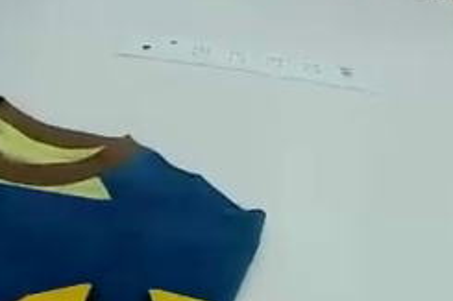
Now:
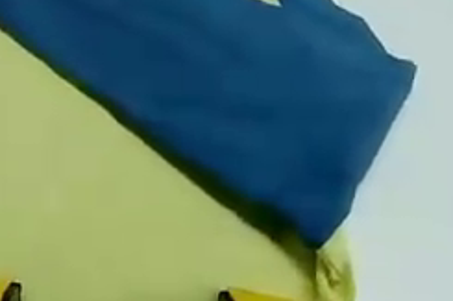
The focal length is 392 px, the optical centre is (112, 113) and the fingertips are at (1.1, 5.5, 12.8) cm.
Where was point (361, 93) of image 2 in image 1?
[198, 277]
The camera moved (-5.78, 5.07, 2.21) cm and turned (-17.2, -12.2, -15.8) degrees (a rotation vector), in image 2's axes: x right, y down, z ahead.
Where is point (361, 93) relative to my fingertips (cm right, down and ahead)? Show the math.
In image 1: (198, 277)
Lens distortion: too large to triangulate
Depth ~ 17.0 cm
Right of the camera ~ 12.7 cm
Down from the camera ~ -1.0 cm
From the fingertips = (right, down, depth) - fingertips = (12.7, -1.0, 17.0) - (1.1, 5.5, 12.8) = (11.6, -6.5, 4.2) cm
If I closed now, would that point be between the fingertips? no
